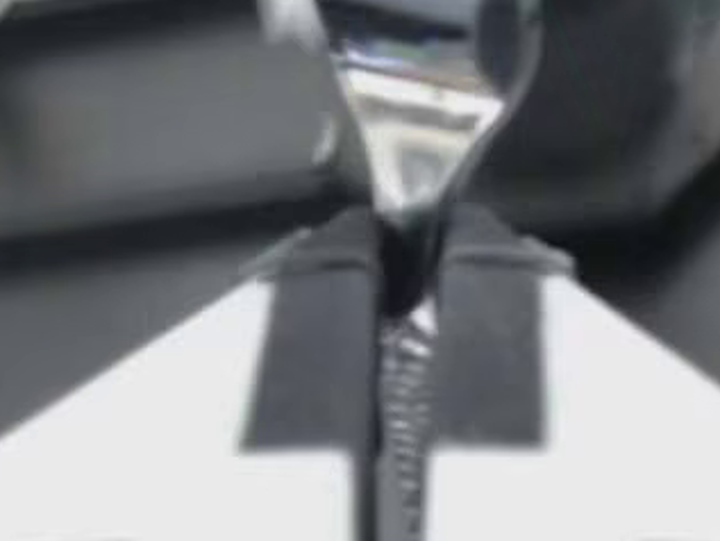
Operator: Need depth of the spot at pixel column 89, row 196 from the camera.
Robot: That's 68.9 cm.
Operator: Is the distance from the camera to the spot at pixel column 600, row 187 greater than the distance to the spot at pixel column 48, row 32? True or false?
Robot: false
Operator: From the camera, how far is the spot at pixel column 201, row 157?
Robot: I'd estimate 69.8 cm.
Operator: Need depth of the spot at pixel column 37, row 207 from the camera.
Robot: About 67.9 cm.
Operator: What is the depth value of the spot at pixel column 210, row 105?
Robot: The spot at pixel column 210, row 105 sits about 72.6 cm away.
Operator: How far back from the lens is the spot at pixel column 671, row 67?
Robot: 60.2 cm.
